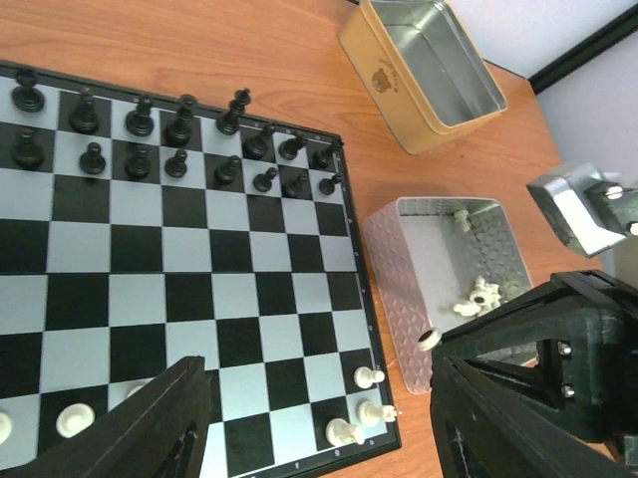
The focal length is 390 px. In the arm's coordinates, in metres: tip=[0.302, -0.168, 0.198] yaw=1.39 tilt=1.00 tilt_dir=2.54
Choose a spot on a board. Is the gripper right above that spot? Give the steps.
Board: pixel (130, 276)
Where the gripper would land: (166, 406)
Error right in the picture: about -0.034 m
Error up in the picture: about 0.074 m
Picture right, in the arm's axes = (cos(yaw), sin(yaw)) = (cos(1.39), sin(1.39)) = (0.180, 0.984)
Picture up, in the arm's axes = (-sin(yaw), cos(yaw)) = (-0.984, 0.180)
Move = error right * picture right + error up * picture up = -0.034 * (0.180, 0.984) + 0.074 * (-0.984, 0.180) = (-0.079, -0.020) m
New position = tip + move = (0.302, -0.168) + (-0.079, -0.020) = (0.223, -0.188) m
Length of the move = sqrt((-0.079)^2 + (-0.020)^2) = 0.081 m
Lined up (within 0.02 m)? 0.081 >= 0.02, so no
